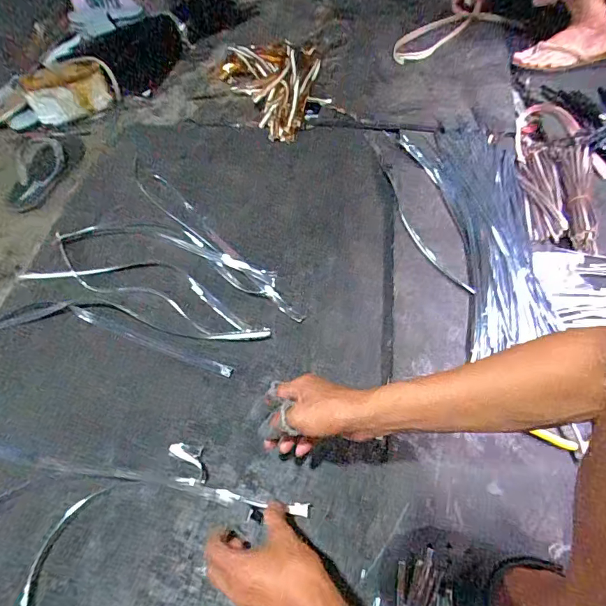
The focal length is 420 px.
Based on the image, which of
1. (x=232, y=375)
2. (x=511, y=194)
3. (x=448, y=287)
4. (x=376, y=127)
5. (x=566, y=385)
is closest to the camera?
(x=566, y=385)

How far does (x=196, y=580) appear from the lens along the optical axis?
1.616 ft

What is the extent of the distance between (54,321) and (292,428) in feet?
1.581

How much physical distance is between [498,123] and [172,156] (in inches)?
28.69

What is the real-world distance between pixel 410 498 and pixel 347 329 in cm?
25.7

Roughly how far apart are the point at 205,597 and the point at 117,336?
39.8 centimetres

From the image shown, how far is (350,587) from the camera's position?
0.493 m

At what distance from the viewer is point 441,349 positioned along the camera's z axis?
664 millimetres

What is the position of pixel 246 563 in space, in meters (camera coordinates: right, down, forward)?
(-0.055, 0.250, 0.407)

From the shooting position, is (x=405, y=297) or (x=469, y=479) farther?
(x=405, y=297)

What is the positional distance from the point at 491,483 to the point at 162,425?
1.511 feet

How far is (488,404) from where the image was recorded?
395 mm

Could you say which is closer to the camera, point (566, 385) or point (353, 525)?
point (566, 385)

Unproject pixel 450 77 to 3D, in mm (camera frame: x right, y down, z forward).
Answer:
(365, -559, 1047)

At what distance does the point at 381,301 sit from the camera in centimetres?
70.0

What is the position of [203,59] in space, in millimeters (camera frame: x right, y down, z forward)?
(-302, -739, 1287)

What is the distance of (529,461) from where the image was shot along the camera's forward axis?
578 millimetres

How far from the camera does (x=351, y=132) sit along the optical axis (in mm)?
928

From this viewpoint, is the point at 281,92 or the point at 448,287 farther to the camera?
the point at 281,92

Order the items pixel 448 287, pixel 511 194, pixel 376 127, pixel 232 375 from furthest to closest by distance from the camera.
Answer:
pixel 376 127 → pixel 511 194 → pixel 448 287 → pixel 232 375

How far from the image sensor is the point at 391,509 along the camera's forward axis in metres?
0.550

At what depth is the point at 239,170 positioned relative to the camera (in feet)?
2.915

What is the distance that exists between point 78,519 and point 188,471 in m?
0.143
